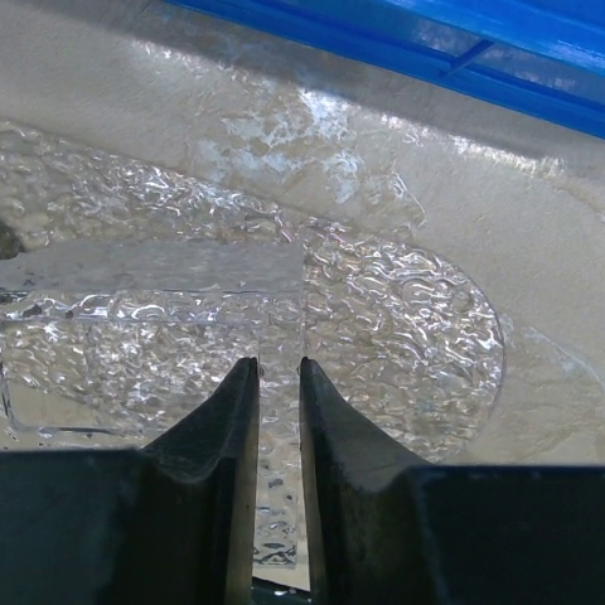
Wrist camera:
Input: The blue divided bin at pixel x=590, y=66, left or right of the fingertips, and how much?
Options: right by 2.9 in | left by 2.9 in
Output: right by 2.9 in
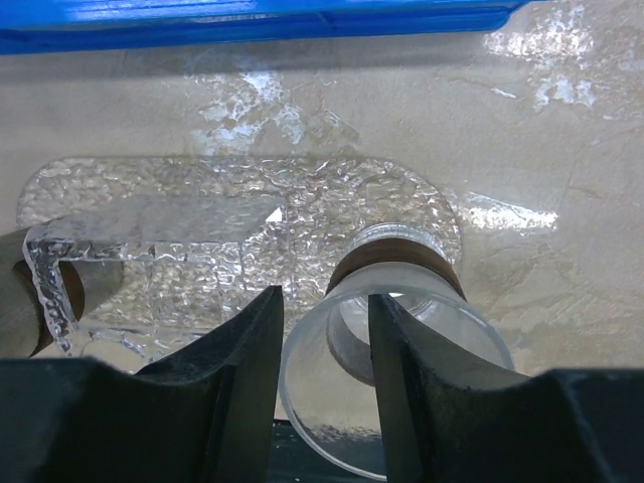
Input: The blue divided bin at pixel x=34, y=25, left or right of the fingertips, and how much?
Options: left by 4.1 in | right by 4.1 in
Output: left by 4.1 in
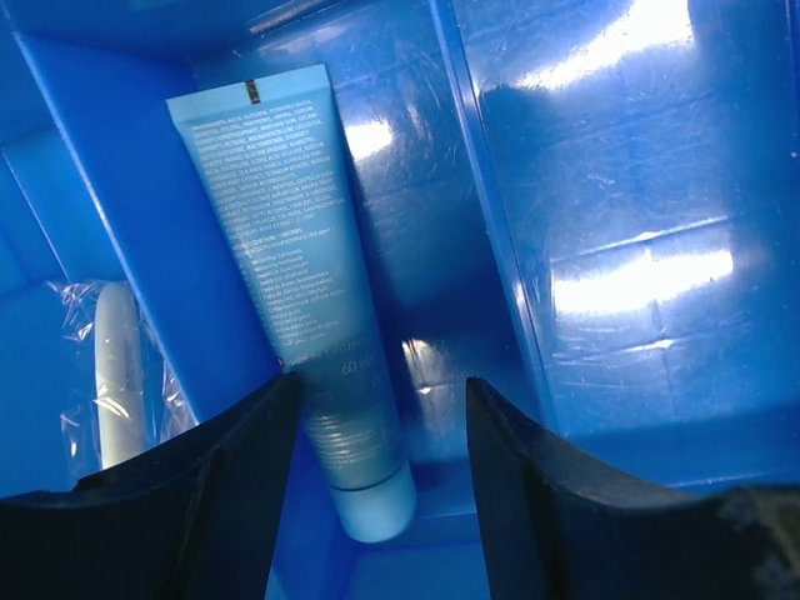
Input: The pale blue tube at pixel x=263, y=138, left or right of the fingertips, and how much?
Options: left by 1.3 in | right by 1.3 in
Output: left by 1.3 in
